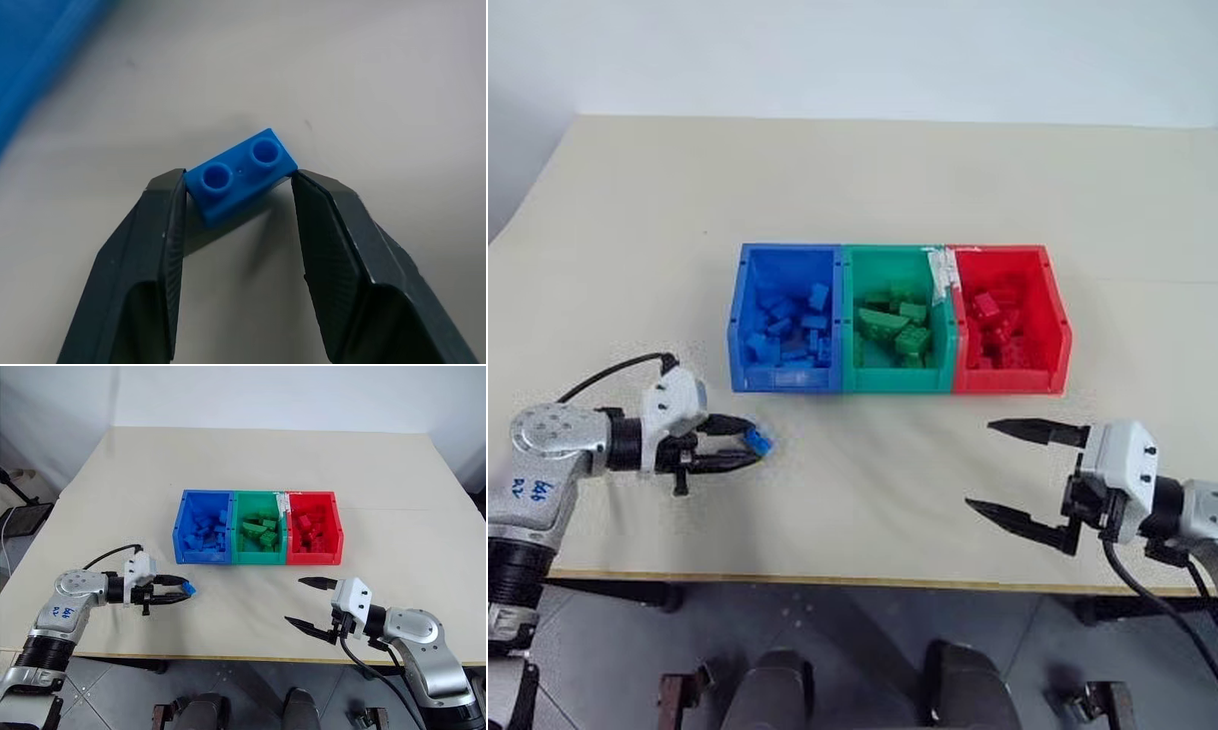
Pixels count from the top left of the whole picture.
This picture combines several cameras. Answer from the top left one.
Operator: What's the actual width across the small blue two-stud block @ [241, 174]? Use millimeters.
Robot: 16 mm
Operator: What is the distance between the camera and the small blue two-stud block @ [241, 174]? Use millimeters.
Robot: 95 mm
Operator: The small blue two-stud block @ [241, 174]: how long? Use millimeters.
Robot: 30 mm
